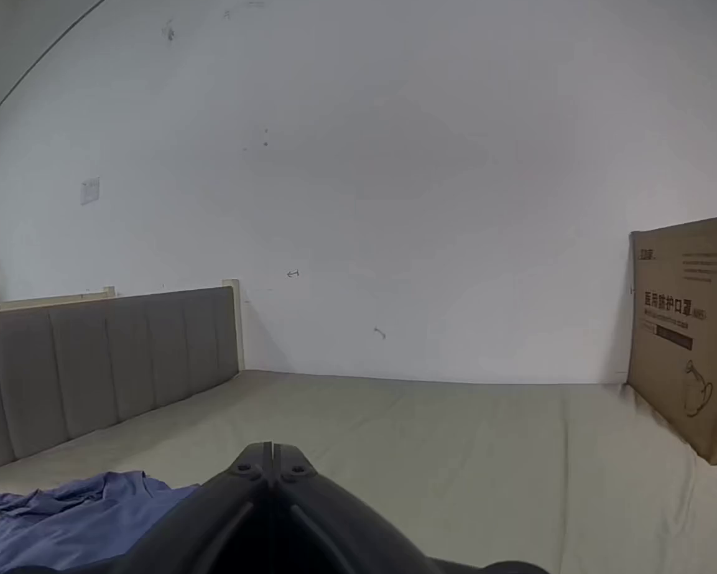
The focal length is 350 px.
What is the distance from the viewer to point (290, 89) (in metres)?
1.313

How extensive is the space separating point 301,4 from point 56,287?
2.405 metres

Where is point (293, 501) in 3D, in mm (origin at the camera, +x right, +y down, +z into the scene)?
(-13, 52, 75)

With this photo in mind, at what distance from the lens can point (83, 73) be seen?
66.47 inches

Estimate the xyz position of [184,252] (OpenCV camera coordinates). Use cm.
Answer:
(-80.4, -17.1, 150.4)

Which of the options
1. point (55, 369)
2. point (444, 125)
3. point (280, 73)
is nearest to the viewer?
point (55, 369)

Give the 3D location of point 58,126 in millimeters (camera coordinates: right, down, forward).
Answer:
(-2130, -1267, 1785)

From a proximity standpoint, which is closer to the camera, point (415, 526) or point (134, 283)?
point (415, 526)

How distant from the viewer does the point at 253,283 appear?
1416 millimetres

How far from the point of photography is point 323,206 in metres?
1.313

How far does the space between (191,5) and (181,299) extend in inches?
66.59

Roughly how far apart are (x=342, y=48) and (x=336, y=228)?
750 millimetres

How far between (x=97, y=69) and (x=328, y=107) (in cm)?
181.3

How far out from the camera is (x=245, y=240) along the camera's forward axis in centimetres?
141.2

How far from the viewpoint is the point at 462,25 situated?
110.6cm

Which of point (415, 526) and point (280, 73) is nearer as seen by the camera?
point (415, 526)

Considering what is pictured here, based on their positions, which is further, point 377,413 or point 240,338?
point 240,338

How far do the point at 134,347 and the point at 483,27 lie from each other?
165.3cm

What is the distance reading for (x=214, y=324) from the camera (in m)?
1.241

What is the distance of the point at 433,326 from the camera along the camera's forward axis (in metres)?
1.231

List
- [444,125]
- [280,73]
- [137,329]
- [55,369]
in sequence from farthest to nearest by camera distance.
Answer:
1. [280,73]
2. [444,125]
3. [137,329]
4. [55,369]

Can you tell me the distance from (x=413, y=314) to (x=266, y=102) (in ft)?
3.433

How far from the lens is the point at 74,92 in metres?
1.718
